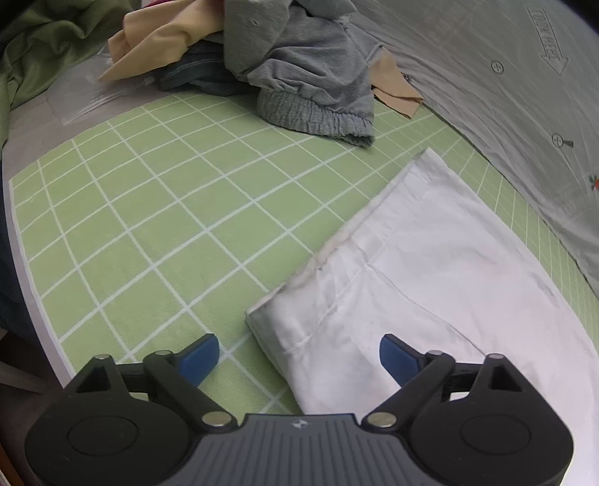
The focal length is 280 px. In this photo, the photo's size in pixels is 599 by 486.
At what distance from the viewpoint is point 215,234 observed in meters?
0.192

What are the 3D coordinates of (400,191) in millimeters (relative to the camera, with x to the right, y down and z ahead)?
(102, -83, 261)

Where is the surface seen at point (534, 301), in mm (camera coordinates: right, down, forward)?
(295, 34, 258)

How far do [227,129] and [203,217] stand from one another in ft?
0.404

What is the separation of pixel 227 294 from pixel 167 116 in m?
0.224

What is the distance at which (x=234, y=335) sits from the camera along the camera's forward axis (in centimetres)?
16.2

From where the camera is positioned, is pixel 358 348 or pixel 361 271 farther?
pixel 361 271

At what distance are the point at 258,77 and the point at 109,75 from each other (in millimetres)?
201

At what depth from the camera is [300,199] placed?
0.750ft

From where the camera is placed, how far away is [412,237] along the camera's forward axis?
0.790 feet

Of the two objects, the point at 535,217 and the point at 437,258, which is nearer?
the point at 437,258

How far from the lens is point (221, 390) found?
5.66 inches

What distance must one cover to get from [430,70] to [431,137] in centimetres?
23.2

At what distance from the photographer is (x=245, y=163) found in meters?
0.235

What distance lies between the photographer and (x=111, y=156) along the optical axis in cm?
20.4

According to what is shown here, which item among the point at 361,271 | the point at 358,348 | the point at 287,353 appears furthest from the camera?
the point at 361,271

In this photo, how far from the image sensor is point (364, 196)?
25.3 cm
